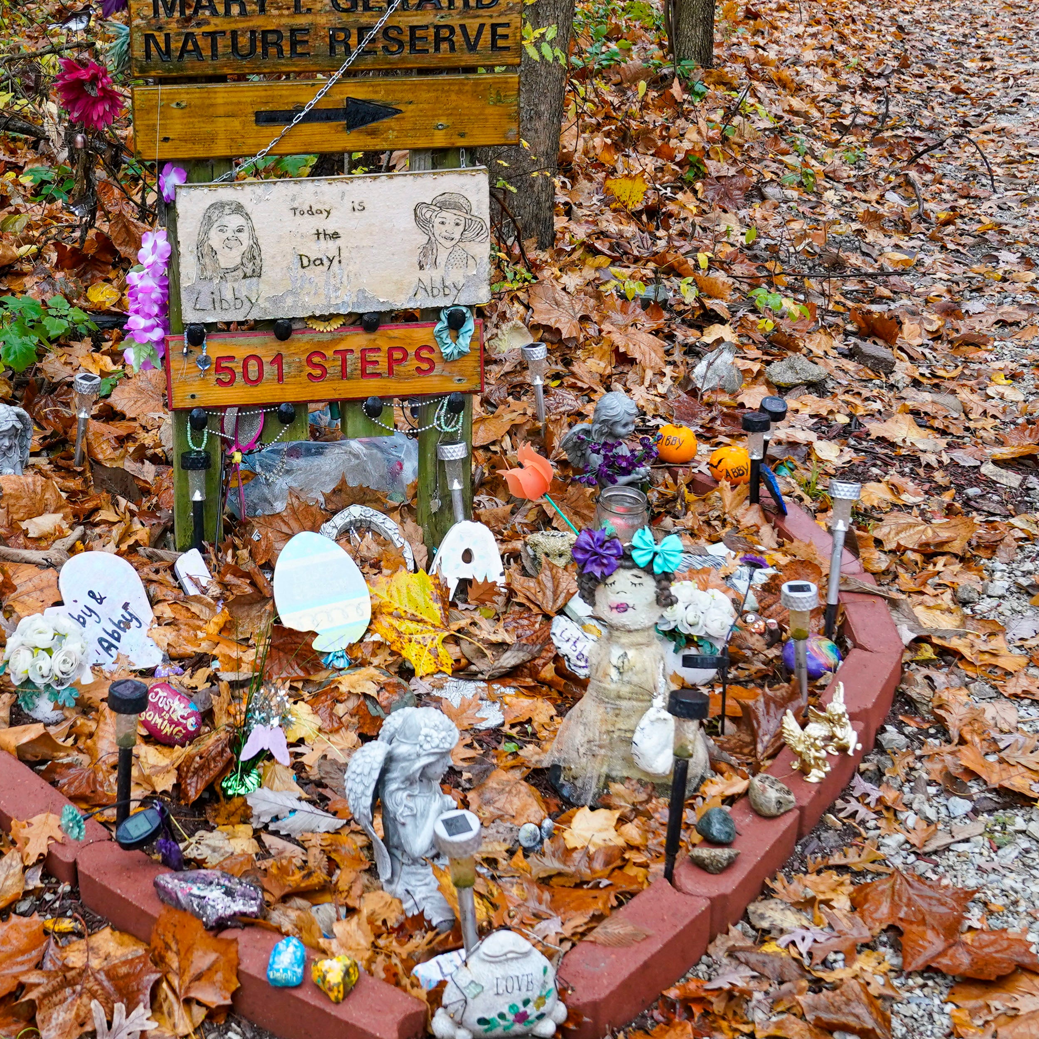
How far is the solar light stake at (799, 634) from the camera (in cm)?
345.5
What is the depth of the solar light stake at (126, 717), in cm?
304.5
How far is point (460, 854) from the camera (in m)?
2.889
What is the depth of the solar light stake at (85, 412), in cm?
468.4
